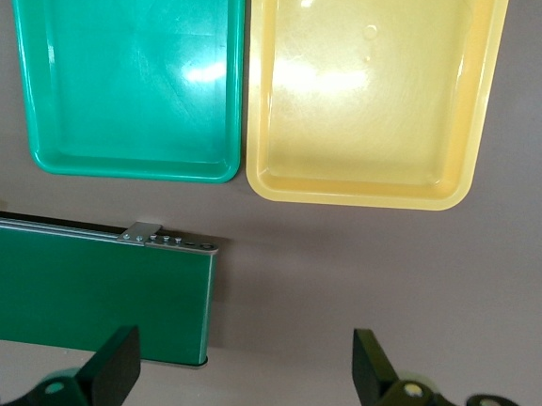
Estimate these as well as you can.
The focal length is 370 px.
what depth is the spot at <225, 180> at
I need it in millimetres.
I'd say 435 mm.
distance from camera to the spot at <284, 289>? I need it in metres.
Depth: 0.493 m.
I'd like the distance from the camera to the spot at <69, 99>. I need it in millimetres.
Maybe 440 mm.
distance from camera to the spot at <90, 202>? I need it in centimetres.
Roughly 47.3 cm from the viewpoint.
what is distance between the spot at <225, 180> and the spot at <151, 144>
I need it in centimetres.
Around 10.4 cm.
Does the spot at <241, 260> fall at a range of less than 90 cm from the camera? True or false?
True.
